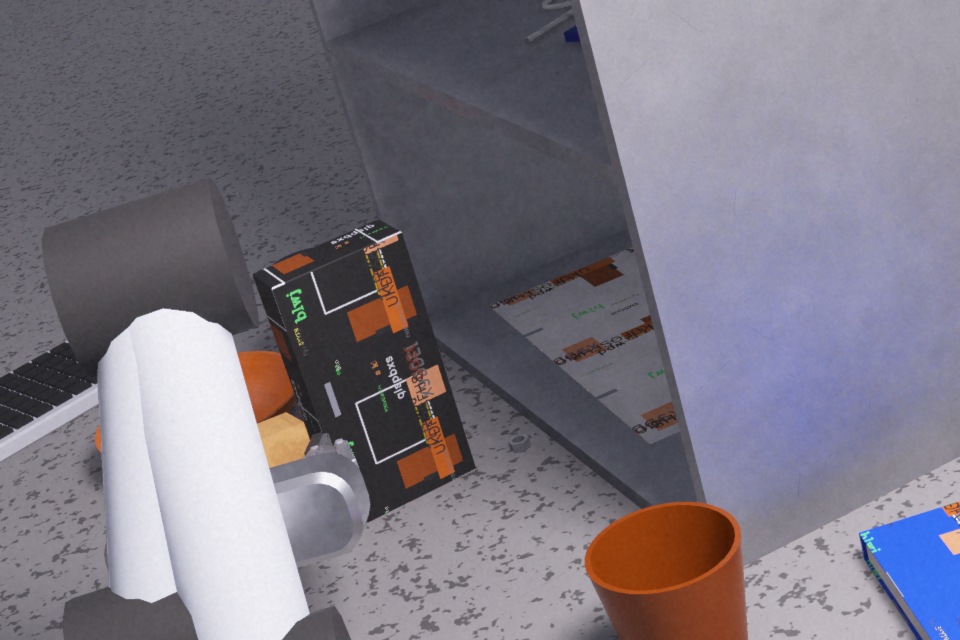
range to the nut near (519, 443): 45.6 in
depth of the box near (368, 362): 43.3 in
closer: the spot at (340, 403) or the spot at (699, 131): the spot at (699, 131)
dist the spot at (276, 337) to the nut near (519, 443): 7.1 in
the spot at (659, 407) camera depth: 44.9 in
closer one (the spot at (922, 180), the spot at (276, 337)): the spot at (922, 180)
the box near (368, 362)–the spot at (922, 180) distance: 14.3 in
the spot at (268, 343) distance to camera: 57.0 in
